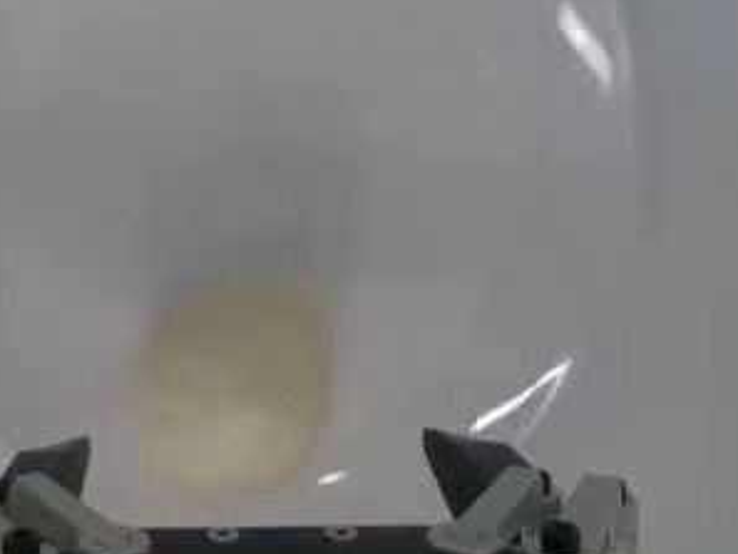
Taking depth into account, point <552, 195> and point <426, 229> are six centimetres apart.
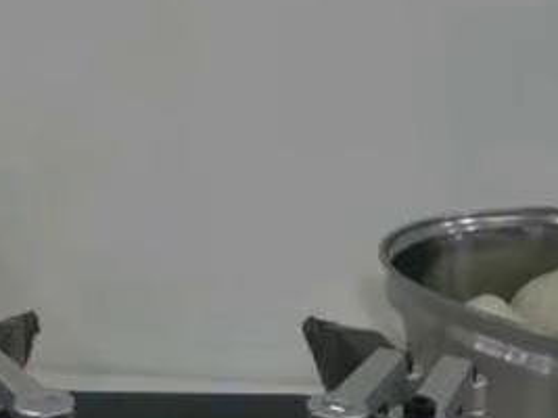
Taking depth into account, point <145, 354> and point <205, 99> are twenty-eight centimetres apart.
